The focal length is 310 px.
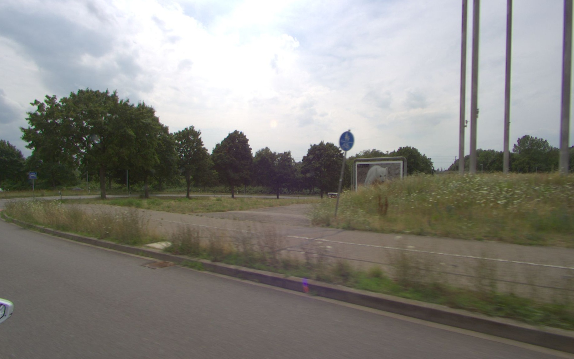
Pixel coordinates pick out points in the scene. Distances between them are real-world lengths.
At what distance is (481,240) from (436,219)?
2.30 m

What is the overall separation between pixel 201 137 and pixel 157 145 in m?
15.3

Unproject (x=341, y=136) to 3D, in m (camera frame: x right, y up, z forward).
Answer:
(1.66, 1.26, 9.39)

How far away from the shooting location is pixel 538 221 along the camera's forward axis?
287 inches

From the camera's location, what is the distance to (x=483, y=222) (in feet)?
26.3

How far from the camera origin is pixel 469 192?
11464 mm

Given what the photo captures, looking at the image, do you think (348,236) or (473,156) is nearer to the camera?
(348,236)

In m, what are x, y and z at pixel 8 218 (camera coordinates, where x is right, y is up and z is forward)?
(-12.63, -1.71, 13.89)

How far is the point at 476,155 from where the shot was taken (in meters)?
15.0

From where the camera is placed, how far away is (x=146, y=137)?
37.7 m

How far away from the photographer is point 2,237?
29.2 feet

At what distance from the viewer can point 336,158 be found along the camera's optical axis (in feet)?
233

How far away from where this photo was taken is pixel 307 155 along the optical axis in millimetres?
70752

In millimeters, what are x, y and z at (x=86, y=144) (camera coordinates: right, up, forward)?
(-22861, 3804, 35115)

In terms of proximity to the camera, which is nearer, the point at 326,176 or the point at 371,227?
the point at 371,227

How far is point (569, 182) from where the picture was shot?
10477 mm

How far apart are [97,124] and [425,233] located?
118 ft

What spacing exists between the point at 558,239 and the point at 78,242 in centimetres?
1144

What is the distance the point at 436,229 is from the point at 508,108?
16.2 meters

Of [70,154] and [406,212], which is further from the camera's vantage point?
[70,154]

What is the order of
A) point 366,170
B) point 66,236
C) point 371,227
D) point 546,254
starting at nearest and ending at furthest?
1. point 546,254
2. point 371,227
3. point 66,236
4. point 366,170

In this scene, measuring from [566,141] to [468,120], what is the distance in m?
6.45

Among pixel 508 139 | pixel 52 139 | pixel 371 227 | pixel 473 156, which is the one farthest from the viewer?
pixel 52 139
